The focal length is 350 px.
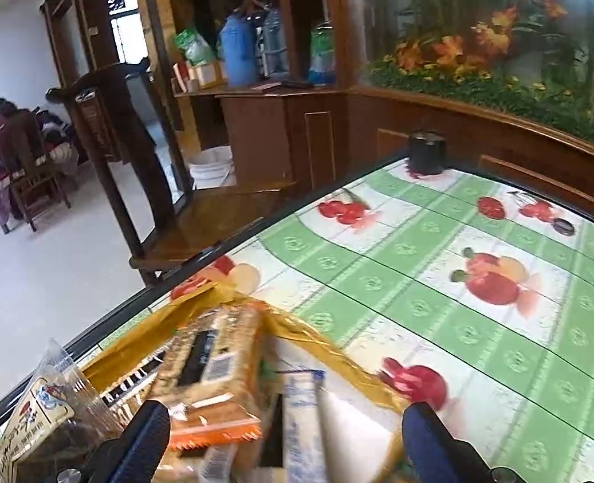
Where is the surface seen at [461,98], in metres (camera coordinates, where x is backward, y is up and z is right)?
(-1.042, 0.508, 0.550)

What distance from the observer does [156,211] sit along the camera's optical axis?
96.7 cm

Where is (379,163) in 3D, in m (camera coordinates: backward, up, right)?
(-0.538, 0.125, 0.128)

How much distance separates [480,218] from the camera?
0.404 meters

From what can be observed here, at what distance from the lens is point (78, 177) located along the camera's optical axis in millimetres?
3294

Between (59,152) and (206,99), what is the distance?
1.626 metres

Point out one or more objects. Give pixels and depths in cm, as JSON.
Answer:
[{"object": "gold-rimmed tray", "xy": [321, 339], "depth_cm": 22.0}]

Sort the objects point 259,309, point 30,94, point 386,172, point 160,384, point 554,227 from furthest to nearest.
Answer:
point 30,94, point 386,172, point 554,227, point 259,309, point 160,384

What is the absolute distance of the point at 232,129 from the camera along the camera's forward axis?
1.624 metres

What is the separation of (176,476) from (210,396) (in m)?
0.041

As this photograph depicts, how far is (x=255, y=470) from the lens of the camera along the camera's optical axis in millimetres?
138

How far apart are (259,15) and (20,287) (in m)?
2.127

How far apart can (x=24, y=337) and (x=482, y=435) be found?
78.06 inches

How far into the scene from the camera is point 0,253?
7.357ft

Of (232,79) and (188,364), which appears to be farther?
(232,79)

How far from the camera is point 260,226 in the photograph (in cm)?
39.6

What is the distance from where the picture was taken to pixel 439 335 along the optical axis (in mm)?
260

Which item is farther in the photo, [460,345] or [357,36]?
[357,36]
